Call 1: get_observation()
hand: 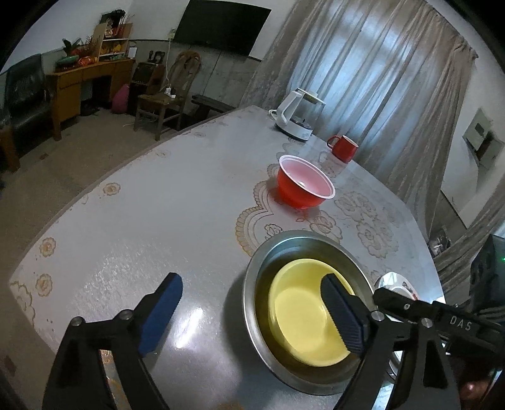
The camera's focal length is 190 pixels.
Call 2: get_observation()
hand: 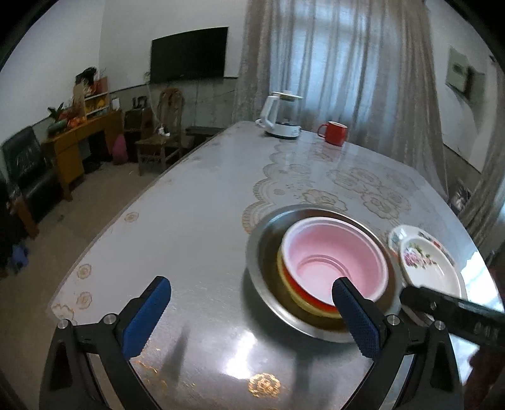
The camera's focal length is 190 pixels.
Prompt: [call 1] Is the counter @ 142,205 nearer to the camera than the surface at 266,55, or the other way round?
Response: The counter @ 142,205 is closer to the camera.

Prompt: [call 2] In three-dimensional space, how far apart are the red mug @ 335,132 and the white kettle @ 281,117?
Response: Looks like 23.2 centimeters.

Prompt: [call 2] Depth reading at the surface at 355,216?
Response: Roughly 32.4 centimeters from the viewpoint.

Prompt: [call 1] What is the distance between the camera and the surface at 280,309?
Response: The surface at 280,309 sits about 18.5 centimeters away.

